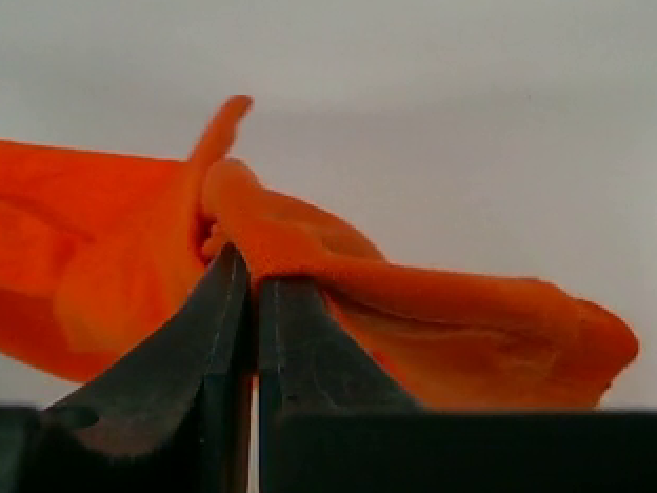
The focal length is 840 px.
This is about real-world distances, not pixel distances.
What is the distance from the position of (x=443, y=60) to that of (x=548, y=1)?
0.269 feet

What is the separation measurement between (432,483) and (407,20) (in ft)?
2.002

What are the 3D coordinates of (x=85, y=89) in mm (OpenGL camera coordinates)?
(-229, 147, -764)

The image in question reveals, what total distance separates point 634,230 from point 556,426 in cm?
49.5

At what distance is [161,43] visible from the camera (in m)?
0.732

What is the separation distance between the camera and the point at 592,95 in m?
0.532

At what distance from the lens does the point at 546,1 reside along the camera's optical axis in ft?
1.852

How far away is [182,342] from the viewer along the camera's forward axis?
0.097m

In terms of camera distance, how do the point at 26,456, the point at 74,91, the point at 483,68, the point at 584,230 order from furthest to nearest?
the point at 74,91 → the point at 483,68 → the point at 584,230 → the point at 26,456

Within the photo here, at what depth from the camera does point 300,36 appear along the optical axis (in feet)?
2.161

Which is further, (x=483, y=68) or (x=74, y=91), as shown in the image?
(x=74, y=91)

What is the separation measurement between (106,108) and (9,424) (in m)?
0.747

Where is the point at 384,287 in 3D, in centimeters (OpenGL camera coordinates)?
(0.9, -0.7, -14.2)

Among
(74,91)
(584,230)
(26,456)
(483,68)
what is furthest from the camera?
(74,91)

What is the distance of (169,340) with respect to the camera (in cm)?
9.8

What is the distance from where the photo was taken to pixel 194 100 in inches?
27.27

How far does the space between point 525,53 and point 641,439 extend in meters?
0.558

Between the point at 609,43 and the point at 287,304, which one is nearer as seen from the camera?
the point at 287,304

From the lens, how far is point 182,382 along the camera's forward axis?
86 mm

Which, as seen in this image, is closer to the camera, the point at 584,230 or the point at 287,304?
the point at 287,304

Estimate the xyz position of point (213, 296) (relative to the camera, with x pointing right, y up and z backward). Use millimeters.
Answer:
(-16, -7, -114)

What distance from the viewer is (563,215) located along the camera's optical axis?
1.710 feet
